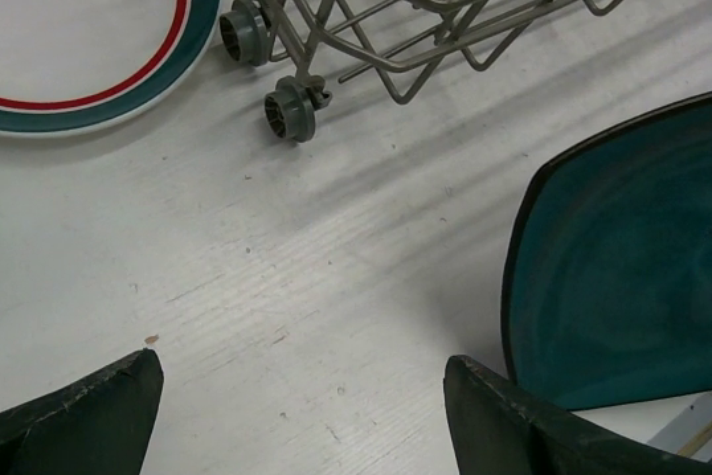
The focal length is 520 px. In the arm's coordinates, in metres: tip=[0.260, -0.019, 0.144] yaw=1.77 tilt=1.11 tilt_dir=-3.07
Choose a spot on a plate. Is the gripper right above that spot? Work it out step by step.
Plate: at (15, 60)
Where the gripper would land: (248, 388)
Gap right in the image ~ -0.130 m
Gap up in the image ~ 0.170 m
Image right, in the arm's axes = (cos(yaw), sin(yaw)) = (cos(1.77), sin(1.77)) = (-0.198, 0.980)
Image up, in the arm's axes = (-sin(yaw), cos(yaw)) = (-0.980, -0.198)
Move = gap right * image right + gap up * image up = -0.130 * (-0.198, 0.980) + 0.170 * (-0.980, -0.198) = (-0.141, -0.161) m
New position = tip + move = (0.260, -0.019) + (-0.141, -0.161) = (0.119, -0.180) m
Distance to move = sqrt((-0.141)**2 + (-0.161)**2) = 0.214 m
Lined up (within 0.02 m)? 0.214 >= 0.02, so no
